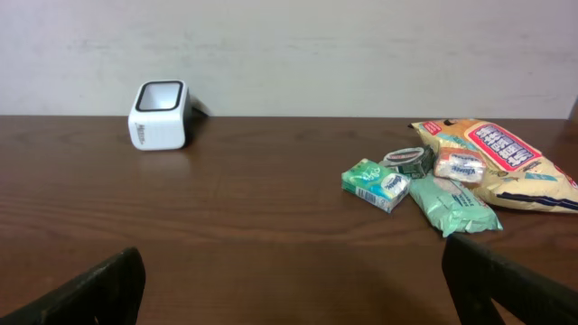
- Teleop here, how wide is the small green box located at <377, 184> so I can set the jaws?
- 2.0in
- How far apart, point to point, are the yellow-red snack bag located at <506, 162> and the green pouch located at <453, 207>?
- 4.9in
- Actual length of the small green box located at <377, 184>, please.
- 3.0in
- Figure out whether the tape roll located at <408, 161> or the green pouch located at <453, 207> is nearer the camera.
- the green pouch
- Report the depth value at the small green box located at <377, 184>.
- 14.5in
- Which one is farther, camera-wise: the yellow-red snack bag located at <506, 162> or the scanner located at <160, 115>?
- the scanner
